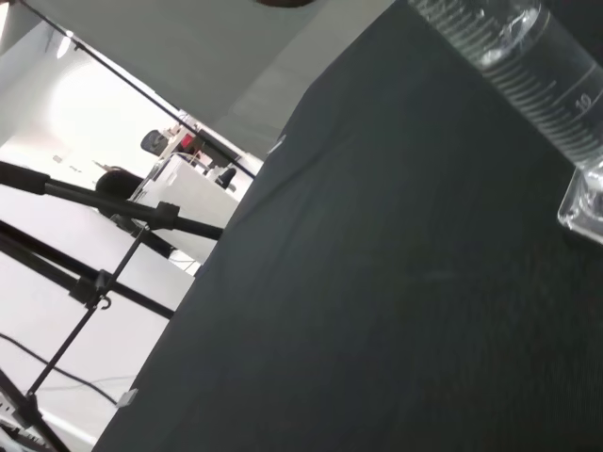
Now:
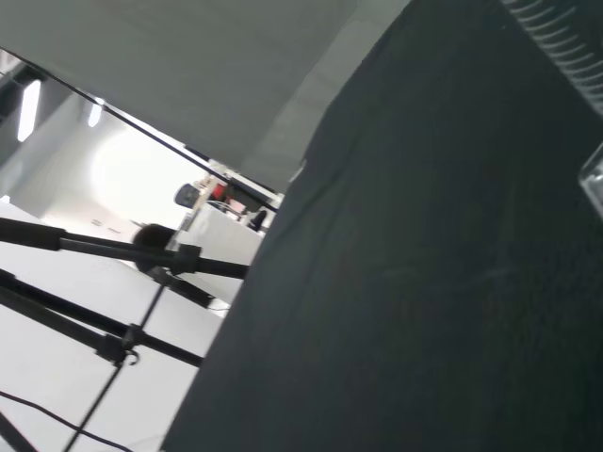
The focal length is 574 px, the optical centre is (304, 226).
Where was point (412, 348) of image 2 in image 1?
[369, 323]
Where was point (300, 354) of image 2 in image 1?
[273, 317]
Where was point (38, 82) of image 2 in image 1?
[7, 4]
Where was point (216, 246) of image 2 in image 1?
[183, 199]
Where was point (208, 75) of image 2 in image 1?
[191, 27]
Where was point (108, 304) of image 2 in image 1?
[70, 245]
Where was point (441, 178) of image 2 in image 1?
[408, 184]
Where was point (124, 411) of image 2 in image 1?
[78, 350]
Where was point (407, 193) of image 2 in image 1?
[378, 191]
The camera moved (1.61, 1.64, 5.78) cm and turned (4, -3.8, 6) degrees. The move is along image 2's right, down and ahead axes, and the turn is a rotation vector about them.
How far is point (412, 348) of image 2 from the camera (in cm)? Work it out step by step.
In image 1: (369, 323)
Lens distortion: small
With the camera's turn undone = (369, 323) rotated by (-4, 3.8, -6) degrees = (421, 356)
Disparity in x = 421 - 412 = 9 px, too small to triangulate
Estimated depth: about 23.7 cm
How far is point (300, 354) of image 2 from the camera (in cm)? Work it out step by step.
In image 1: (273, 317)
Lens distortion: small
With the camera's turn undone = (273, 317) rotated by (-4, 3.8, -6) degrees = (323, 359)
Disparity in x = 323 - 300 = 23 px
Pixels from centre = 323 - 304 = 19 px
Depth = (focal length * move right - pixels from centre * move ahead) / disparity = (574 * 1.61 - 19 * 5.78) / 23 = (924.14 - 109.82) / 23 = 814.32 / 23 = 35.4 cm
